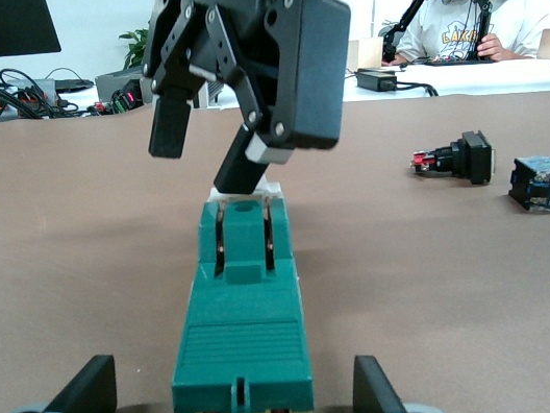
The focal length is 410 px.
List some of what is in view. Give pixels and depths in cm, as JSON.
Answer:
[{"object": "load switch", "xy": [247, 337], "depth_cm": 13.5}]

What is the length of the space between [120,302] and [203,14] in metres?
0.153

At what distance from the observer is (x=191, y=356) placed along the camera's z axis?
127mm

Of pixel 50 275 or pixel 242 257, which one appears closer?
pixel 242 257

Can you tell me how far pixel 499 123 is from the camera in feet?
1.778

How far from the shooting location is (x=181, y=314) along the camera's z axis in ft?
0.637

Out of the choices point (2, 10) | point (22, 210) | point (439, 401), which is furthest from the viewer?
point (2, 10)

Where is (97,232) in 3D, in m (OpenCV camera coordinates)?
(-0.126, 0.018, 0.280)

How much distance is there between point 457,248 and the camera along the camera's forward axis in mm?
247

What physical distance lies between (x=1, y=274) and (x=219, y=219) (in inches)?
5.78

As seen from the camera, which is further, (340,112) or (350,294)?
(350,294)

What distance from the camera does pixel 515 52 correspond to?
5.090ft

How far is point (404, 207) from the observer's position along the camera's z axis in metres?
0.307

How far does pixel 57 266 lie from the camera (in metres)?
0.237

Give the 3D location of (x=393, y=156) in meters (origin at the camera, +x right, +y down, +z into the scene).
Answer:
(0.121, -0.050, 0.421)

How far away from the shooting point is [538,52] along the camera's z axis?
1.392 meters

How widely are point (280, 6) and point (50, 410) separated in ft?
0.538

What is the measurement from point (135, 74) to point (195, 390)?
844 mm
